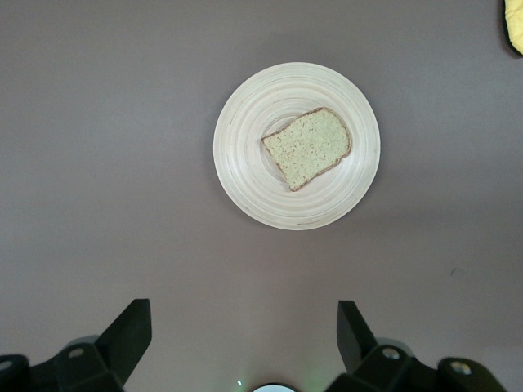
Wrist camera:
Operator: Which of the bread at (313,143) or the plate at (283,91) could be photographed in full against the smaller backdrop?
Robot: the bread
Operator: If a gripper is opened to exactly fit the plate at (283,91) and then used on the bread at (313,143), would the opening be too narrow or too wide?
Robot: too wide
